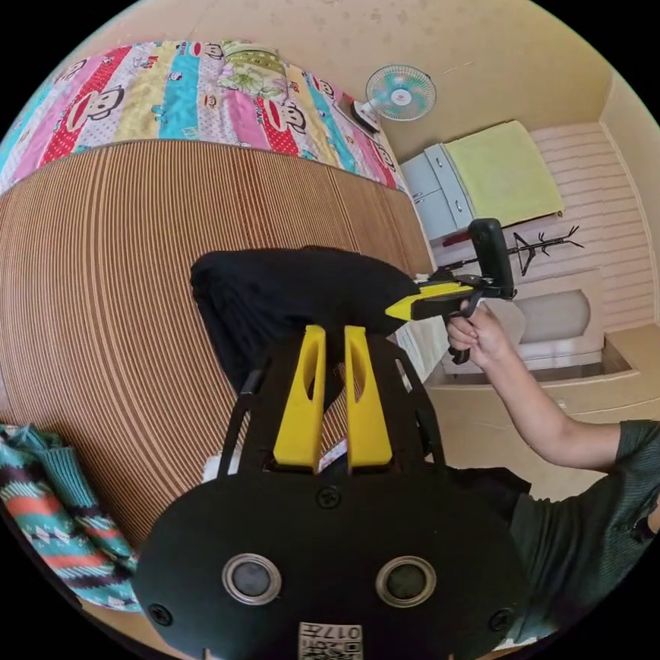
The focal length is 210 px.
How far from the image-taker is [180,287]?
1.043 feet

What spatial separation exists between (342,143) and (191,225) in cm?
74.2

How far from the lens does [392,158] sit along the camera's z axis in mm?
978

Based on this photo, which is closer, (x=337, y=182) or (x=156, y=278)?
(x=156, y=278)

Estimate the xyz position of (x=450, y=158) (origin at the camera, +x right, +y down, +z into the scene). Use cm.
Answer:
(114.9, -168.0, 146.3)

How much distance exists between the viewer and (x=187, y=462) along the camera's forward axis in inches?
11.04

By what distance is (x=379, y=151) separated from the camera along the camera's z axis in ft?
2.929

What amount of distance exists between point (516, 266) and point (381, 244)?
79.07 inches

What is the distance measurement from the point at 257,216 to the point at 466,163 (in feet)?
7.308

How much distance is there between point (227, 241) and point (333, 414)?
432mm

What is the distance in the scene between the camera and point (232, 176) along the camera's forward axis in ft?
1.266

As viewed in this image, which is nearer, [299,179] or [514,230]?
[299,179]

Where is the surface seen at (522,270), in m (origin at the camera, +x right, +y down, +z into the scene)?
(2.007, -0.626, 1.611)

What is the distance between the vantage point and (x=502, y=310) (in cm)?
194.4

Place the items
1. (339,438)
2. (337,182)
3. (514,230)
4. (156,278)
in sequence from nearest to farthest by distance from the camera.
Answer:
(156,278), (339,438), (337,182), (514,230)

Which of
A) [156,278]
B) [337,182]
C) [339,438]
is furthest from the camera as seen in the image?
[337,182]

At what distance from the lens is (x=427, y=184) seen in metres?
1.677

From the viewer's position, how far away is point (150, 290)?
0.284m

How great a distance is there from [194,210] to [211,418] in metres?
0.392

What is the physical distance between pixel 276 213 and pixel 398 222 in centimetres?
60.4

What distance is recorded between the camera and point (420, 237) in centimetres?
96.7

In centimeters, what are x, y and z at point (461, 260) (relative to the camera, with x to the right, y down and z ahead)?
(149.1, -80.1, 207.6)
